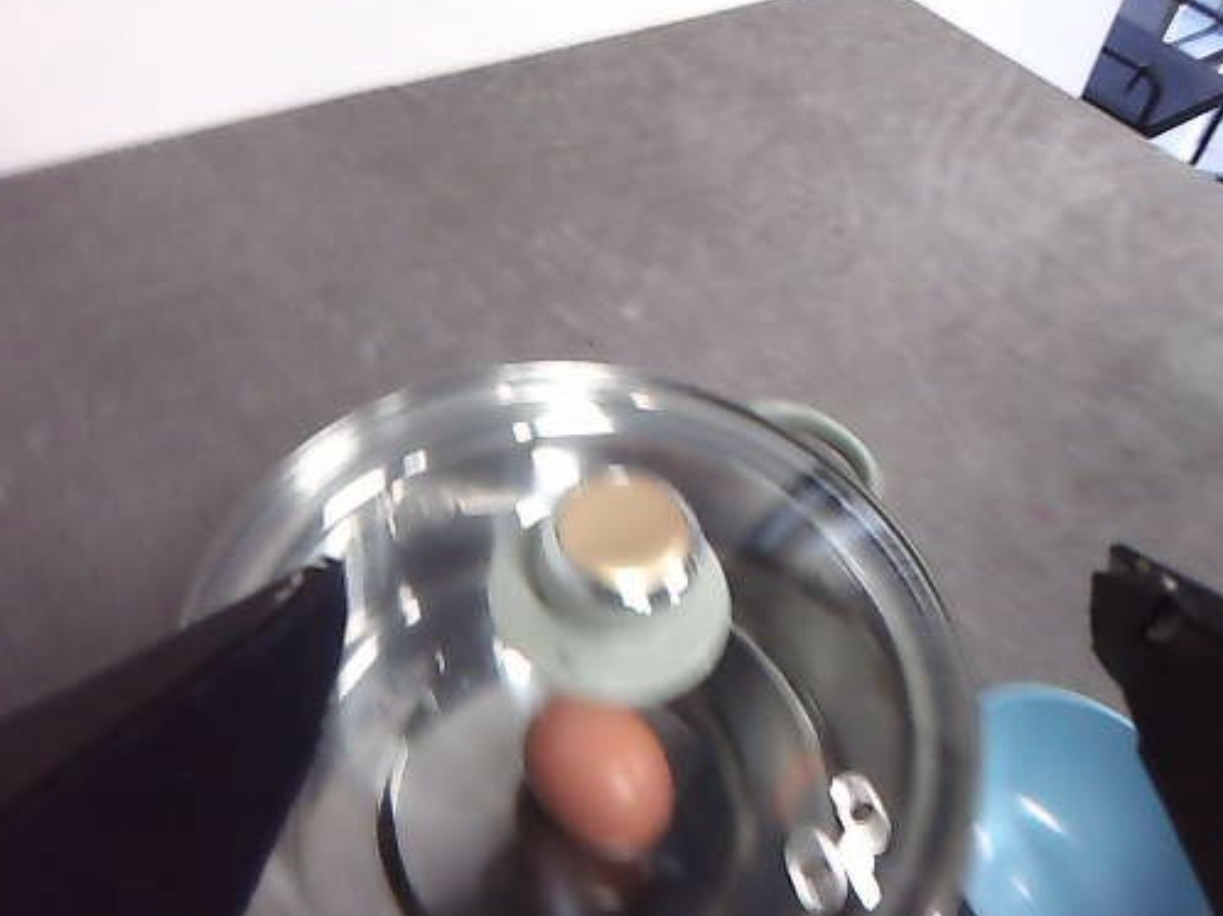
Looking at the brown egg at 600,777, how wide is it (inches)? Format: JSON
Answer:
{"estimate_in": 2.4}
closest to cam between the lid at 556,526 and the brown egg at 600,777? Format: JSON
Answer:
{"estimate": "lid"}
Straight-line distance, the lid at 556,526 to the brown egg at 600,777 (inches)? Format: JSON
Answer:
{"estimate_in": 4.9}
